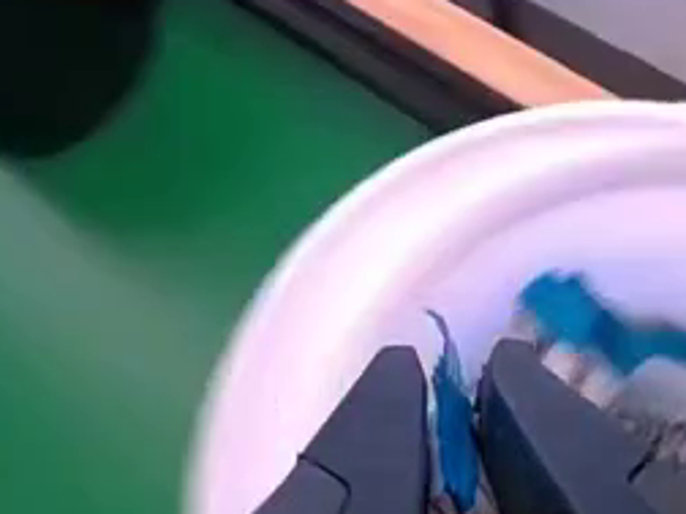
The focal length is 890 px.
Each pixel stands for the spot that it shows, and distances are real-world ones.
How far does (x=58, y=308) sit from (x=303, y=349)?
0.19 metres

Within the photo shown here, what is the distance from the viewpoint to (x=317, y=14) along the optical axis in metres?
0.33

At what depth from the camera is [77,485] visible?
1.042ft

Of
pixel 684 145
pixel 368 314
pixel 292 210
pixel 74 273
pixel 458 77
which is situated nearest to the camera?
pixel 684 145

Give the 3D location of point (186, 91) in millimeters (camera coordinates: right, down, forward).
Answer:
(-62, -67, 356)

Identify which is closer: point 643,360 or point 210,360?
point 643,360

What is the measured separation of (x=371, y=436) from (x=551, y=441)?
16 mm

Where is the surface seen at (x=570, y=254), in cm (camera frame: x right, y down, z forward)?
(5.4, -0.1, 20.9)

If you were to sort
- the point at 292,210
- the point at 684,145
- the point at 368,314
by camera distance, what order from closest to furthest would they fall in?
the point at 684,145 < the point at 368,314 < the point at 292,210

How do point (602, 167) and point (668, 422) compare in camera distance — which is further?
point (668, 422)

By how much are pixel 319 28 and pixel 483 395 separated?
0.835 ft

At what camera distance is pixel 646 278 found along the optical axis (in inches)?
8.10

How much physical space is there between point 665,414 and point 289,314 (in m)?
0.09

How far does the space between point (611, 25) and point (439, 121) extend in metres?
1.05

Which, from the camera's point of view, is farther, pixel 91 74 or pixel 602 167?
pixel 91 74

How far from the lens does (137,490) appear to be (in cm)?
30.9

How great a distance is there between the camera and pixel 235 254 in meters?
0.33

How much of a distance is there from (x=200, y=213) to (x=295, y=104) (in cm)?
5.5

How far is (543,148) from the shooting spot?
0.583ft

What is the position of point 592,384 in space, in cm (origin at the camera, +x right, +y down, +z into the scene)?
(5.9, 3.0, 20.7)

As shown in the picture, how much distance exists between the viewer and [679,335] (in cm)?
20.7

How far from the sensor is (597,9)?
1.26 m

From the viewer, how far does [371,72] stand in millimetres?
312
